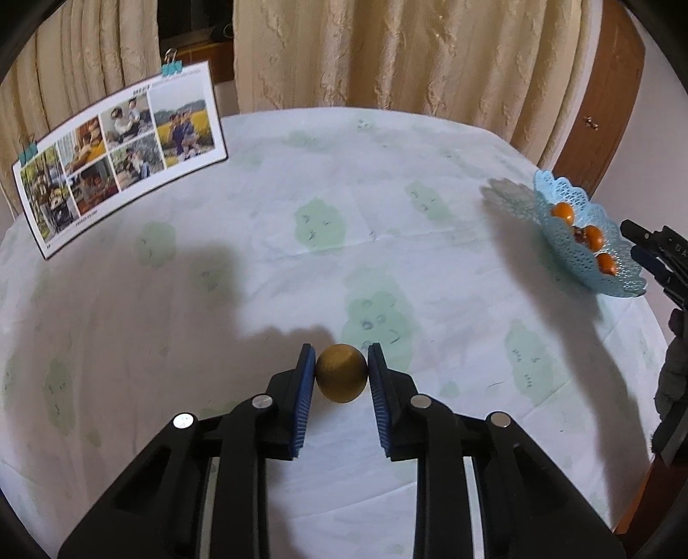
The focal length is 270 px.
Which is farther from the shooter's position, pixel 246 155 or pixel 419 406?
pixel 246 155

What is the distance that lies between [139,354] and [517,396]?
261 millimetres

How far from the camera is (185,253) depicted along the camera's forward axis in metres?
0.19

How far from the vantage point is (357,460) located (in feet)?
0.39

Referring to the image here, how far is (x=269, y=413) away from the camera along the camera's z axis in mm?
73

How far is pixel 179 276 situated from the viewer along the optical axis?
178mm

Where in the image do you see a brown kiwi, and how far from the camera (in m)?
[341,373], 0.111 m

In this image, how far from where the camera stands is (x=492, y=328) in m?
0.17

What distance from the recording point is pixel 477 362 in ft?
0.51

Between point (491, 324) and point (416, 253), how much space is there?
84 millimetres

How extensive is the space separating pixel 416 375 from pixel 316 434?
6.9 centimetres

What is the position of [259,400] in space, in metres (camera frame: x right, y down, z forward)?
(-0.027, 0.038, 0.077)

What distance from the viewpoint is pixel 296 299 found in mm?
176

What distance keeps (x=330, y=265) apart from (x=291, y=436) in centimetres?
14.3

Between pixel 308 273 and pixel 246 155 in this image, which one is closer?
pixel 308 273

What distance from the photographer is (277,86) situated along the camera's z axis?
486 mm

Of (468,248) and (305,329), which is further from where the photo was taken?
(468,248)

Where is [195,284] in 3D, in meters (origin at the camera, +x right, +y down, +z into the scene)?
(-0.109, 0.001, 0.175)

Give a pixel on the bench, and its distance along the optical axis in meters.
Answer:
[257, 267], 0.190 meters
